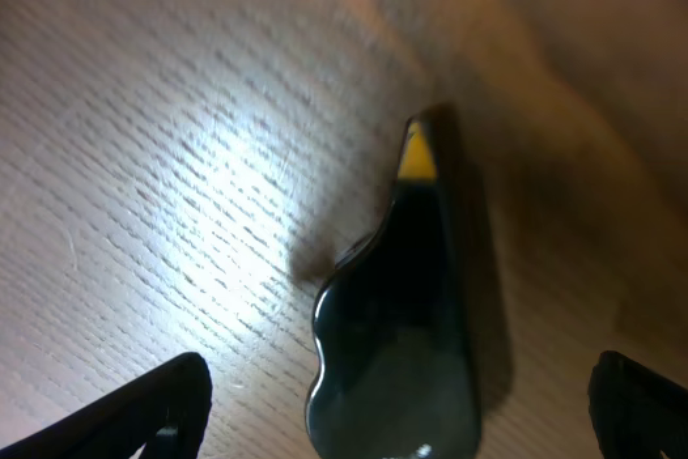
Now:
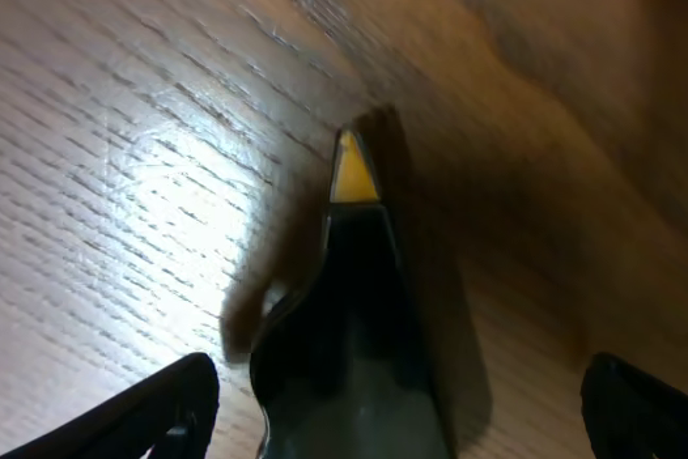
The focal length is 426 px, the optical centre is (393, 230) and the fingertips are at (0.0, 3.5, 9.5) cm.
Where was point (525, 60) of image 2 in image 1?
[568, 72]
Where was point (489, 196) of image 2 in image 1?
[529, 185]
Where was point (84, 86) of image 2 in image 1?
[202, 71]
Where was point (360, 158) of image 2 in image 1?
[424, 143]
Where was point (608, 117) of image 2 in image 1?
[638, 124]
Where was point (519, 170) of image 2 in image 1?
[557, 165]
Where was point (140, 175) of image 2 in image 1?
[236, 147]
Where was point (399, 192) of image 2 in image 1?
[451, 175]
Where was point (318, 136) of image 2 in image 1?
[388, 124]
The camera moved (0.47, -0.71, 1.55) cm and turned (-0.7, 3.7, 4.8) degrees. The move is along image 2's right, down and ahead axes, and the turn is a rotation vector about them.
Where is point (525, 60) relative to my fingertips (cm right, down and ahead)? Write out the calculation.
Match in image 1: (568, 72)
Lens distortion: small
With the camera's turn undone = (568, 72) rotated by (0.7, -3.7, -4.8) degrees = (524, 57)
Shift in y = 57 − 60 = -3 px, too small to triangulate
Depth ≈ 7.7 cm
Right of the camera = (x − centre x) × depth ÷ focal length = (525 − 393) × 7.7 ÷ 426 = 2.4 cm
Down from the camera = (y − centre y) × depth ÷ focal length = (60 − 230) × 7.7 ÷ 426 = -3.1 cm
Offset = (right, down, depth) − fingertips = (2.4, -3.1, 7.7) − (0.0, 3.5, 9.5) = (2.4, -6.6, -1.8) cm
Between the fingers? no
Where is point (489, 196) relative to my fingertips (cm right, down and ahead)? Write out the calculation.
Match in image 1: (529, 185)
Lens distortion: small
With the camera's turn undone = (529, 185) rotated by (0.7, -3.7, -4.8) degrees = (495, 171)
Shift in y = 171 − 196 = -25 px
Pixels from centre = 171 − 230 = -59 px
Depth = (focal length × move down − pixels from centre × move ahead) ÷ shift = (426 × (-0.71) − (-59) × 1.55) ÷ (-25) = (-302.46 − (-91.45)) ÷ (-25) = -211.01 ÷ (-25) = 8.4 cm
Right of the camera = (x − centre x) × depth ÷ focal length = (489 − 393) × 8.4 ÷ 426 = 1.9 cm
Down from the camera = (y − centre y) × depth ÷ focal length = (196 − 230) × 8.4 ÷ 426 = -0.7 cm
Offset = (right, down, depth) − fingertips = (1.9, -0.7, 8.4) − (0.0, 3.5, 9.5) = (1.9, -4.2, -1.1) cm
Between the fingers? no
